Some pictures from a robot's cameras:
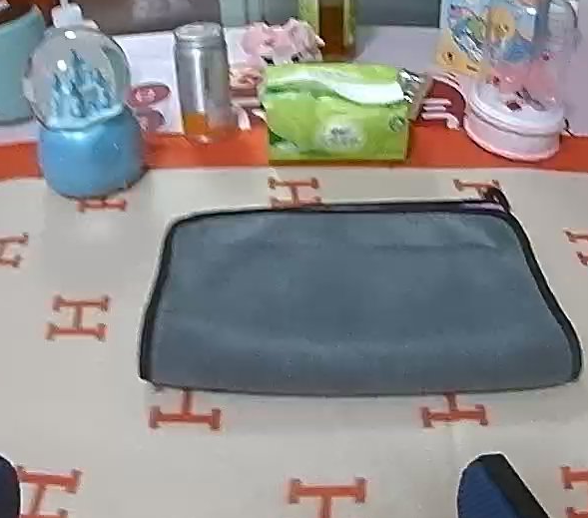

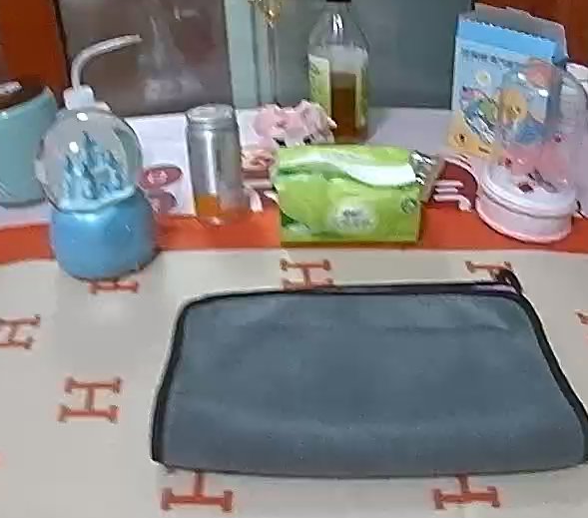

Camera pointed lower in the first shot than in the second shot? yes
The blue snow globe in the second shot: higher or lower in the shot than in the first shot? lower
